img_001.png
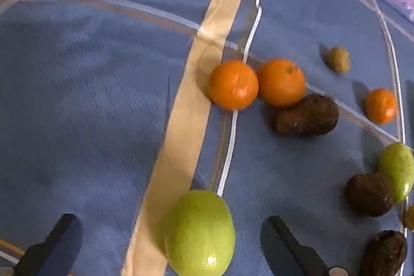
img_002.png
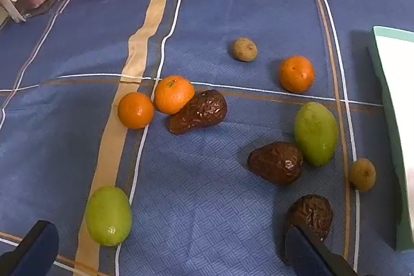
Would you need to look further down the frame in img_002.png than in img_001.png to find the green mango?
No.

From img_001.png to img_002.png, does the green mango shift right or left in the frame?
Right.

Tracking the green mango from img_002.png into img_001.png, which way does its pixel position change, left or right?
Left.

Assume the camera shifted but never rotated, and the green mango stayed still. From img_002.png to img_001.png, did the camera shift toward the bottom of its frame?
No.

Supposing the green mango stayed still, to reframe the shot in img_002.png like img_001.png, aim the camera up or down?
Up.

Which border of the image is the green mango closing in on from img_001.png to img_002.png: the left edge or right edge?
Right edge.

